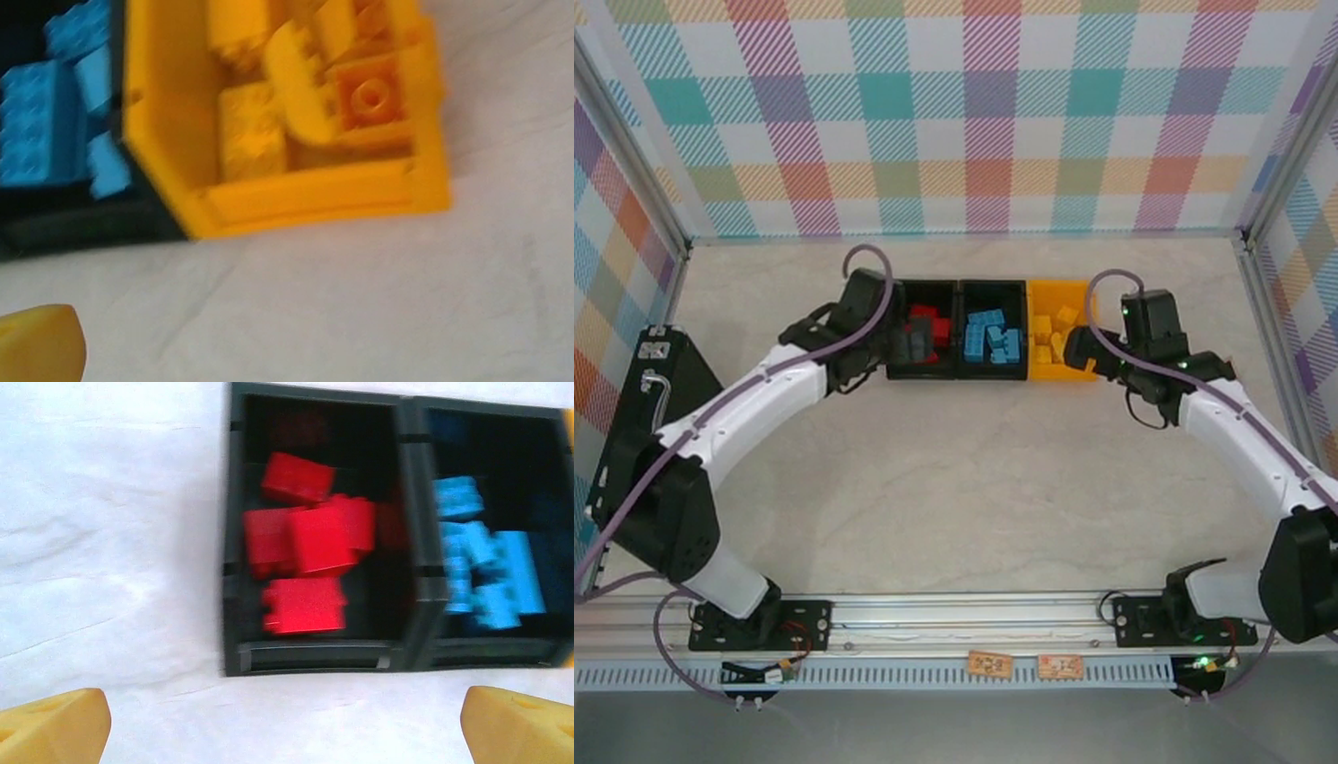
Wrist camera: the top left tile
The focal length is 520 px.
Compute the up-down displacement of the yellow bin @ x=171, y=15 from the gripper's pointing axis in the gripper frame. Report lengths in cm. up 1.7 centimetres
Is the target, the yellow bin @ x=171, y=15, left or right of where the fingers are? left
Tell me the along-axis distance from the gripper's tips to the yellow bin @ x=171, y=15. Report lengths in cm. 17.0 centimetres
